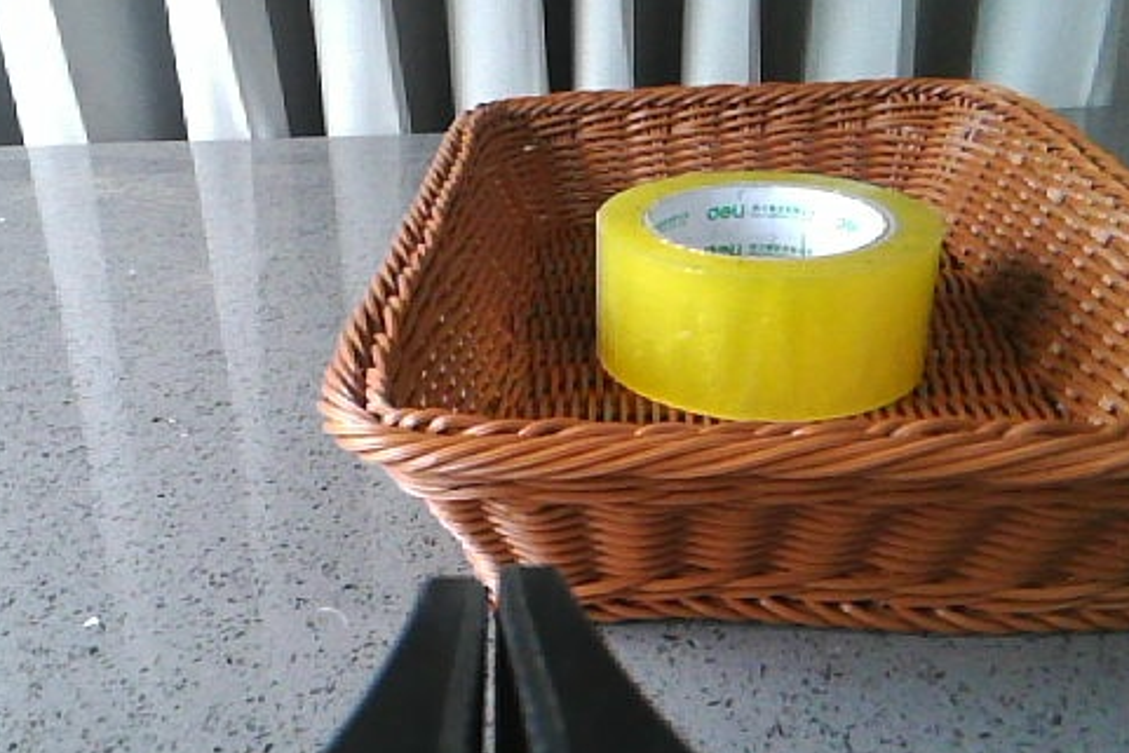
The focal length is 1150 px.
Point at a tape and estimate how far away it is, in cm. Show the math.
Location: (761, 294)
Opposite edges: (597, 295), (933, 295)
Apparent size = 933 - 597 = 336 px
Actual size ≈ 10.5 cm
Depth = focal length * actual size / apparent size = 1150 * 10.5 / 336 = 35.9 cm
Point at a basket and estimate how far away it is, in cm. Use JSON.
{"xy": [1069, 470], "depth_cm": 22.8}
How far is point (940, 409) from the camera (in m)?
0.365
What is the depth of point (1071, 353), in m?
0.366
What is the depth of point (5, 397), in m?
0.429
